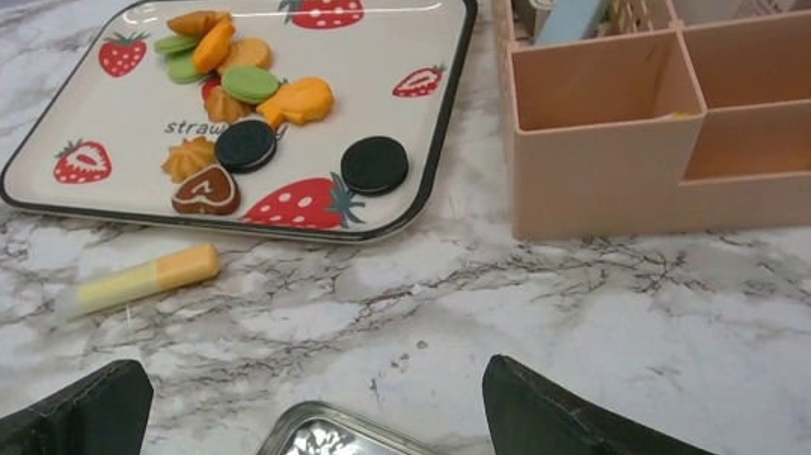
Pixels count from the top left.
### Which side of the orange flower cookie @ (193, 155) would I tap, right or left as seen in the image, to move it farther from the black round cookie @ (377, 160)?
Right.

### To keep the black round cookie @ (377, 160) from colliding with the orange flower cookie @ (193, 155), which sideways direction in the image should it not be moved, left or right?
Left.

### If the camera wanted to lean toward the brown heart cookie @ (210, 193), which way would it lean, right or left?
Left.

### Scanning sideways across the image, starting from which edge, left or right, would the brown heart cookie @ (210, 193) turn up later?
Right.

